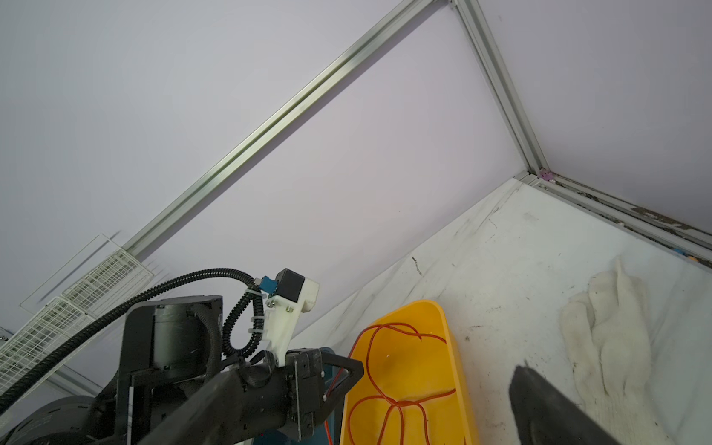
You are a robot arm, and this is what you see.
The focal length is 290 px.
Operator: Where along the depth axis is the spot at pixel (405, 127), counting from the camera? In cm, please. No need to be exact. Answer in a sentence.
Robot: The distance from the camera to the spot at pixel (405, 127) is 59 cm.
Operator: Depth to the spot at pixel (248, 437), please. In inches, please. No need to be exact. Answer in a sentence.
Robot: Relative to the camera, the spot at pixel (248, 437) sits at a depth of 10 in.
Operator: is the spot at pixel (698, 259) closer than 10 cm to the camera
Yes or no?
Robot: No.
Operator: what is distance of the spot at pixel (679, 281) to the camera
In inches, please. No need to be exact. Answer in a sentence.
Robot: The distance between the lens and the spot at pixel (679, 281) is 11 in.
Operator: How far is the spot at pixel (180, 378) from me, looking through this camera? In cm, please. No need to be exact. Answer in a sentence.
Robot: Relative to the camera, the spot at pixel (180, 378) sits at a depth of 23 cm.
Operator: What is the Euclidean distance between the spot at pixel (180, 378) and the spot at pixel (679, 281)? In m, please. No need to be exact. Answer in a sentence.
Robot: Taking depth into account, the spot at pixel (180, 378) and the spot at pixel (679, 281) are 0.49 m apart.
